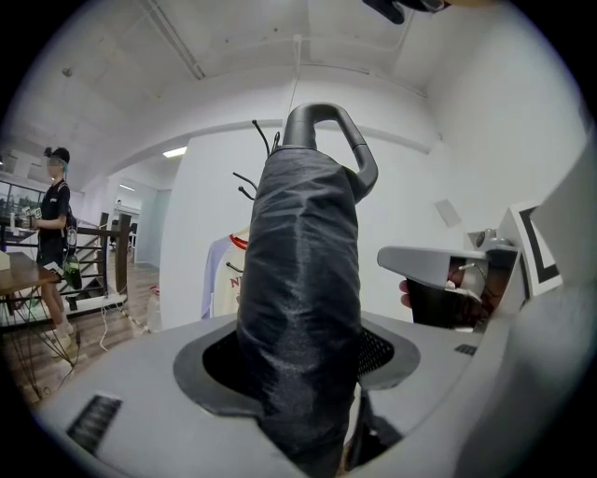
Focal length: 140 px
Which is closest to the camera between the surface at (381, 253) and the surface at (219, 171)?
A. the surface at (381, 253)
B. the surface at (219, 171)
A
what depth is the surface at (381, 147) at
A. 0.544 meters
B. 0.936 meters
B
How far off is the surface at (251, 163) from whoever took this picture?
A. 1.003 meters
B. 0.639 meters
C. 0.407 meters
A
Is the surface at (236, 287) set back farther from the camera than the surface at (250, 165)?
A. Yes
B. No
B
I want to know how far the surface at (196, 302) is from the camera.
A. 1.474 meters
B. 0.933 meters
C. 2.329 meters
B
